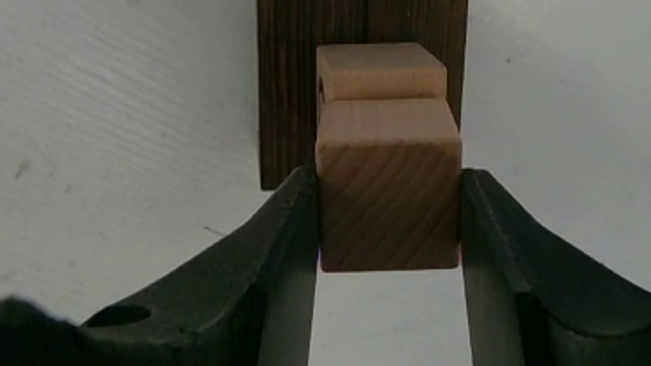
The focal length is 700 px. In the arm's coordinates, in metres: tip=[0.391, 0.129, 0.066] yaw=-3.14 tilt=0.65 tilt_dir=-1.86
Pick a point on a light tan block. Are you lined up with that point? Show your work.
Light tan block: pixel (389, 152)
Spot straight below the gripper: (394, 166)
Gap right in the picture ≈ -0.003 m
Gap up in the picture ≈ 0.008 m
Picture right, in the arm's axes = (cos(yaw), sin(yaw)) = (cos(-3.14), sin(-3.14)) = (-1.000, -0.002)
Picture up, in the arm's axes = (-sin(yaw), cos(yaw)) = (0.002, -1.000)
Move = gap right · picture right + gap up · picture up = -0.003 · (-1.000, -0.002) + 0.008 · (0.002, -1.000) = (0.003, -0.008) m
Target = tip + move = (0.391, 0.129) + (0.003, -0.008) = (0.394, 0.121) m
Length of the move = √(0.003² + (-0.008)²) = 0.009 m
Lined up (within 0.02 m)? 0.009 < 0.02, so yes
